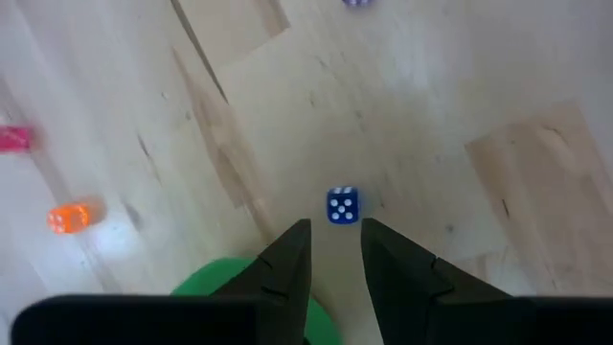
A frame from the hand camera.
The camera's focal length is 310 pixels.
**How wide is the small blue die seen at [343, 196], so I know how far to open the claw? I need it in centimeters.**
About 1.4 centimeters across.

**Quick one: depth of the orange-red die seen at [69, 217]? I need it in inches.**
About 6.9 inches from the camera.

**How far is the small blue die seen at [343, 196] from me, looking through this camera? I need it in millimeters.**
That's 141 millimeters.

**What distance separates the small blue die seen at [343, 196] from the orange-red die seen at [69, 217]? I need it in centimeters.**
15.7 centimeters

